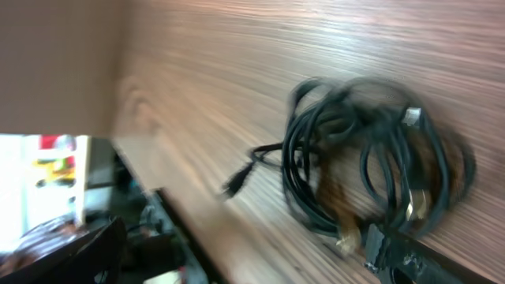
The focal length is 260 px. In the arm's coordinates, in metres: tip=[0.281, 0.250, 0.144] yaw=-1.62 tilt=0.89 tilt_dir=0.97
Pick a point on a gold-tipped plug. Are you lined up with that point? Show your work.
Gold-tipped plug: at (418, 209)
Going straight down, the gripper lands at: (390, 185)
Gap right in the image ≈ 0.021 m
Gap up in the image ≈ -0.014 m
Image right, in the arm's axes = (cos(yaw), sin(yaw)) = (cos(-1.62), sin(-1.62)) = (-0.049, -0.999)
Image up, in the arm's axes = (-sin(yaw), cos(yaw)) = (0.999, -0.049)
Move = gap right × image right + gap up × image up = 0.021 × (-0.049, -0.999) + (-0.014) × (0.999, -0.049) = (-0.015, -0.020) m
New position = tip + move = (0.281, 0.250) + (-0.015, -0.020) = (0.266, 0.230) m
Length of the move = √((-0.015)² + (-0.020)²) = 0.025 m
Lined up (within 0.02 m)? 0.025 ≥ 0.02, so no
